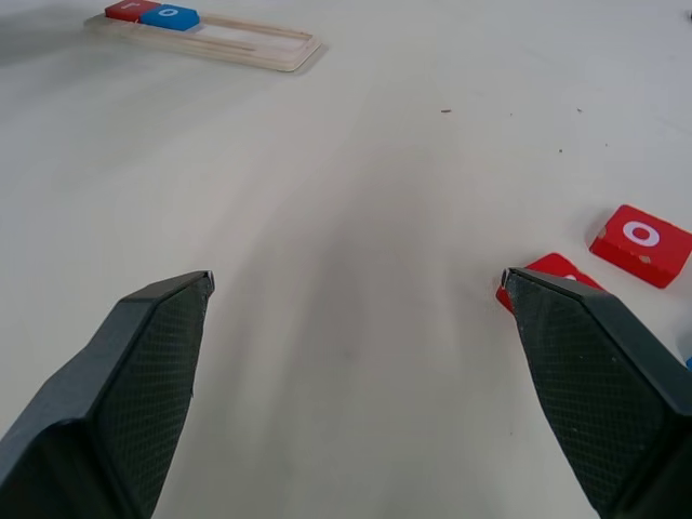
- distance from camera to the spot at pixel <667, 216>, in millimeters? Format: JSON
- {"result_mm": 191}
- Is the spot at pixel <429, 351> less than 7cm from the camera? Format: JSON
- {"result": false}
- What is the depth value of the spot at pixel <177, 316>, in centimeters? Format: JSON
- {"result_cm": 8.2}
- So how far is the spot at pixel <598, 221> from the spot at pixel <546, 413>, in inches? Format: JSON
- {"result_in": 5.3}
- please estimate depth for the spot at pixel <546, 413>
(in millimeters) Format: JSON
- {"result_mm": 85}
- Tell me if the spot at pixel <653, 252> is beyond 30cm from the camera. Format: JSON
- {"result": false}
